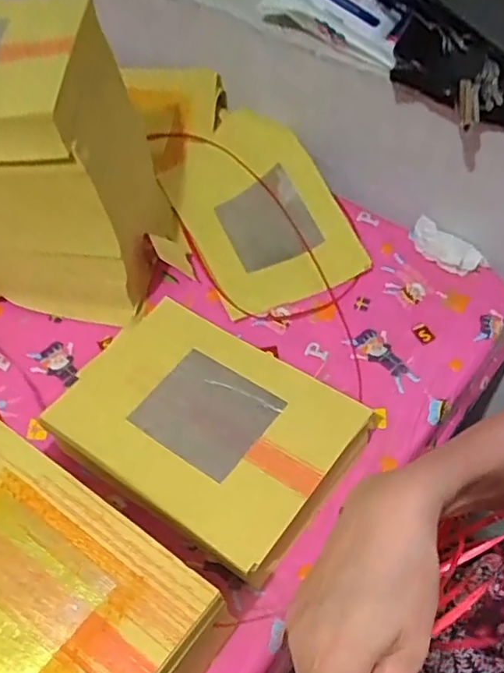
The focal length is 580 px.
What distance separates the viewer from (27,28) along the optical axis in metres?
0.56

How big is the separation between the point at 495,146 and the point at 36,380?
469mm

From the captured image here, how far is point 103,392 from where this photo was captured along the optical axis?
50.8cm

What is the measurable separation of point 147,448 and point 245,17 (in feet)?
1.43

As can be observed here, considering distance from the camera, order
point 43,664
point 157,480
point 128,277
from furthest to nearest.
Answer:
1. point 128,277
2. point 157,480
3. point 43,664

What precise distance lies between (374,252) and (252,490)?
1.019 ft

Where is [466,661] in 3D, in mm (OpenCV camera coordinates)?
(189, 285, 443)

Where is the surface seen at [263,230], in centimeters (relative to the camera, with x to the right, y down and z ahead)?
(1.6, -10.2, 68.2)

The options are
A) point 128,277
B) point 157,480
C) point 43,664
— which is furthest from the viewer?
point 128,277

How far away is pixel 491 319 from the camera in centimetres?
57.1

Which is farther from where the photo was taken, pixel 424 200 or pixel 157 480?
pixel 424 200

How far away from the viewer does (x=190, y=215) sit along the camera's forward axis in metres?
0.69

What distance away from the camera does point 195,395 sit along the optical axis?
1.656ft

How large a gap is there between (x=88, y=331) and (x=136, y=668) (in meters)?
0.37

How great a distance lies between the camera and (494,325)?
569mm

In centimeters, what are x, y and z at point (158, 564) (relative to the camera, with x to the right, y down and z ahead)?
(-6.0, 14.9, 35.2)

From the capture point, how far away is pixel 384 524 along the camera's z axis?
257mm

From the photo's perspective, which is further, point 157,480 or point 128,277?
point 128,277

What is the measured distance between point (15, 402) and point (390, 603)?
44.4 cm

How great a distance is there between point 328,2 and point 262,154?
143 mm

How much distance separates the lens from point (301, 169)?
26.71 inches

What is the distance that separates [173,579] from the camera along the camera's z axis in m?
0.34
